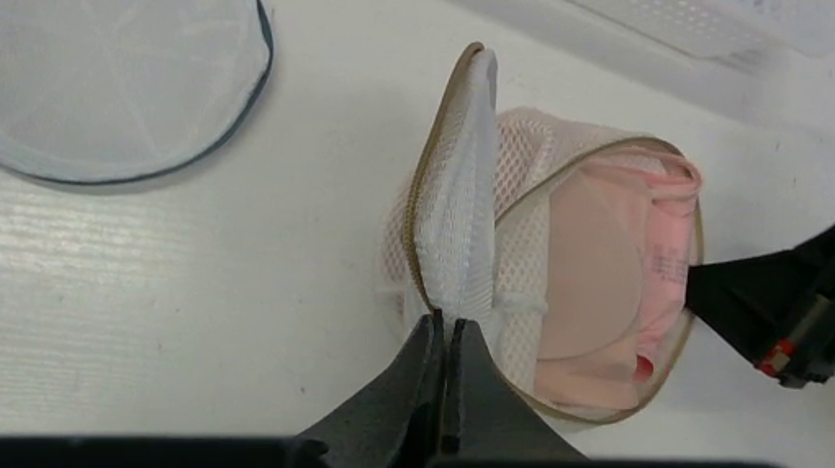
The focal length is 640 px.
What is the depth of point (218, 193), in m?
0.357
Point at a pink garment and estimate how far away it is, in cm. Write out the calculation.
Position in the image: (621, 220)
Opposite edges: (605, 408), (627, 167)
Apparent size = √((627 - 605)² + (408 - 167)²) = 242 px
Physical size ≈ 12.8 cm
Distance = focal length · physical size / apparent size = 640 · 12.8 / 242 = 33.9 cm
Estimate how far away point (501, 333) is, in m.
0.304
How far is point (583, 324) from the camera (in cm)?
32.8
